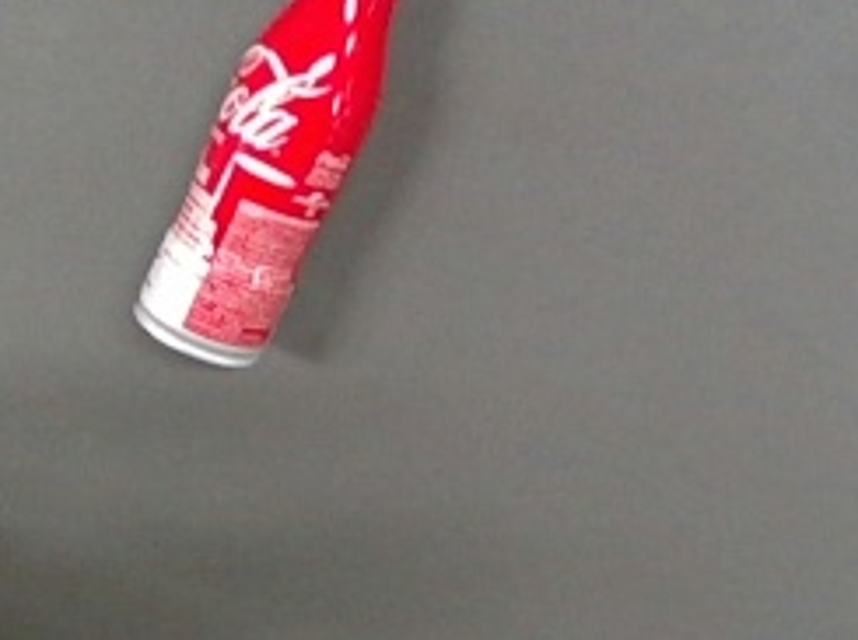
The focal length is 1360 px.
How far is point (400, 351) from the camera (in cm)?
55.2
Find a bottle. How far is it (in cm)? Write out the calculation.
Position in the image: (295, 117)
Opposite edges: (230, 93), (354, 150)
Size in pixels = √((354 − 230)² + (150 − 93)²) = 136 px
Physical size ≈ 5.0 cm
Depth = focal length × physical size ÷ size in pixels = 1360 × 5.0 ÷ 136 = 50.0 cm
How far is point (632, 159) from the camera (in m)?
0.531
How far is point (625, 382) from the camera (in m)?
0.552
